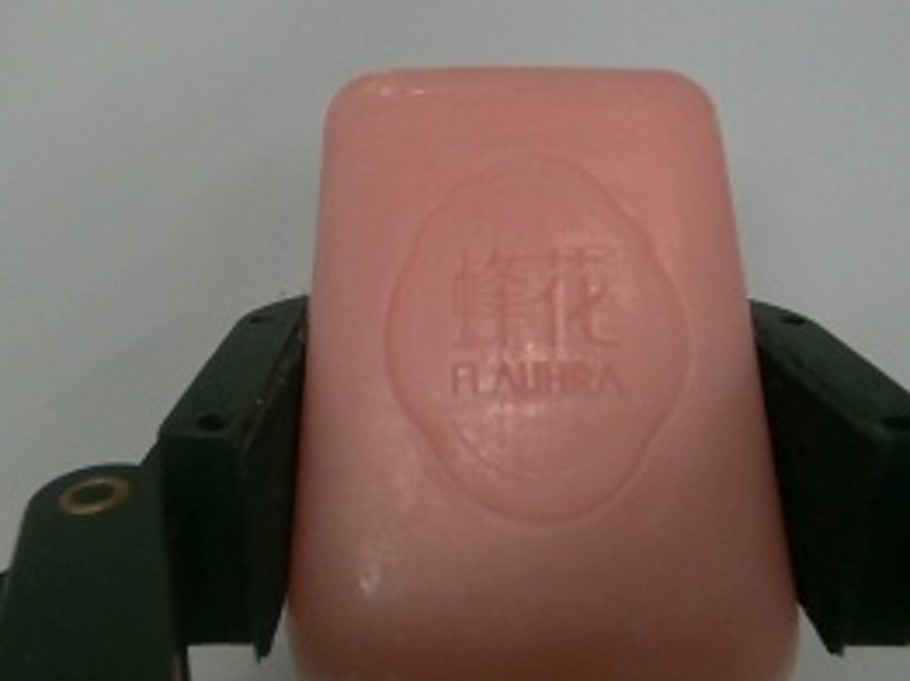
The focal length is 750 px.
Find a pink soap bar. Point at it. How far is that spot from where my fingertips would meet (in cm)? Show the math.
Where the fingertips would meet: pixel (506, 352), depth ~ 11.2 cm
Pink soap bar: pixel (543, 564), depth ~ 7.4 cm
Ahead = object depth - fingertip depth = 7.4 - 11.2 = -3.8 cm
Right of the fingertips ~ 0.0 cm
Down from the fingertips ~ 1.9 cm
Straight-line distance = sqrt(ahead**2 + right**2 + down**2) = sqrt((-3.8)**2 + 0.0**2 + 1.9**2) = 4.2 cm
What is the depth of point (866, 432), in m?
0.068
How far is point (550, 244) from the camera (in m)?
0.085
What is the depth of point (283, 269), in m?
0.138
